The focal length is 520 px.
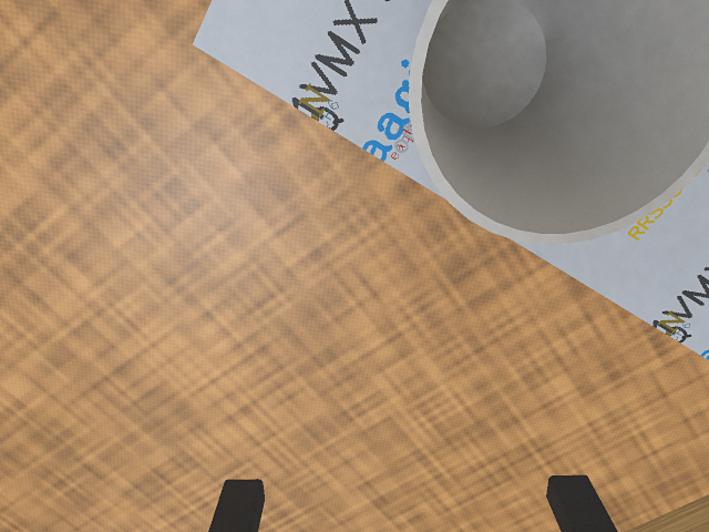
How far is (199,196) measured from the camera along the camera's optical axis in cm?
23.5

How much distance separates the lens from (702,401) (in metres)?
0.284

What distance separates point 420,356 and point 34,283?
0.196 meters

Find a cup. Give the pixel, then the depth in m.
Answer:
[561, 111], 0.192 m

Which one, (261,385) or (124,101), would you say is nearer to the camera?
(124,101)

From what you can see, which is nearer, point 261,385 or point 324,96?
point 324,96

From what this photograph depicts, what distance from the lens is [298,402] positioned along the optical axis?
0.283 meters

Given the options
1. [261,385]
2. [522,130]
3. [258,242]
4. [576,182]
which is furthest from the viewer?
[261,385]

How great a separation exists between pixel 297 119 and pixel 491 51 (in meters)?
0.084

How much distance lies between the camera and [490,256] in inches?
9.77

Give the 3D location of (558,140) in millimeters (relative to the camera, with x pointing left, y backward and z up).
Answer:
(-72, -182, 44)

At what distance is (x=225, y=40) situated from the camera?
0.209 meters

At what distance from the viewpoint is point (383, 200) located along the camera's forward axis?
0.776 ft

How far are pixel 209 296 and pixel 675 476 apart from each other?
0.947 feet

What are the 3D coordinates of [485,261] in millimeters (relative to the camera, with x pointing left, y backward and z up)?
(-63, -249, 2)

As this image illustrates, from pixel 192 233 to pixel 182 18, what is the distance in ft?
0.300

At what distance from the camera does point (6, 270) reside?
250 millimetres

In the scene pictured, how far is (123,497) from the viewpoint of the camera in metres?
0.312
